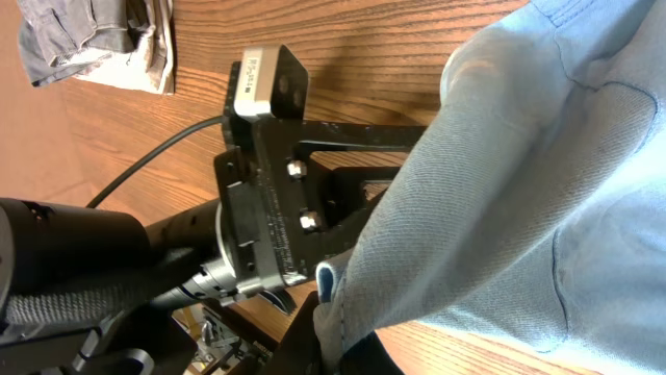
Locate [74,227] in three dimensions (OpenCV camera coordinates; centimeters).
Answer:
(-10.7, 1.7, 13.9)

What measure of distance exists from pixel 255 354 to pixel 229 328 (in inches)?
2.35

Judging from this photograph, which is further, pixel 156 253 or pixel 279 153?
pixel 156 253

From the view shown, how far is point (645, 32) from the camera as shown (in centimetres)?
16.5

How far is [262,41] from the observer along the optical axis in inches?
12.36

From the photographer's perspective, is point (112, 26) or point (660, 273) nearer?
point (660, 273)

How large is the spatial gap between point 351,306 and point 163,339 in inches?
6.70

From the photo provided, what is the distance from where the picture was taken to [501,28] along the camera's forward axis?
19.9 centimetres

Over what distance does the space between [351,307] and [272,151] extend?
7.8cm

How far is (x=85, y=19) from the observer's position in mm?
336

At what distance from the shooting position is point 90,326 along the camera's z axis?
148mm

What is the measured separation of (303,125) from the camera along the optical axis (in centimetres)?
14.2

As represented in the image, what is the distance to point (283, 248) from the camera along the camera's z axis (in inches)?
5.16

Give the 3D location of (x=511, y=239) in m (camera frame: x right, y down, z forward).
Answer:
(0.079, 0.023, 0.146)

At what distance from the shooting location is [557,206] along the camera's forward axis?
0.493ft

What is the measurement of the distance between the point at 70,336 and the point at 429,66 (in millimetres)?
256

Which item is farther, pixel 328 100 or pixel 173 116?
pixel 173 116

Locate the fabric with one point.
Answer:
[520, 186]
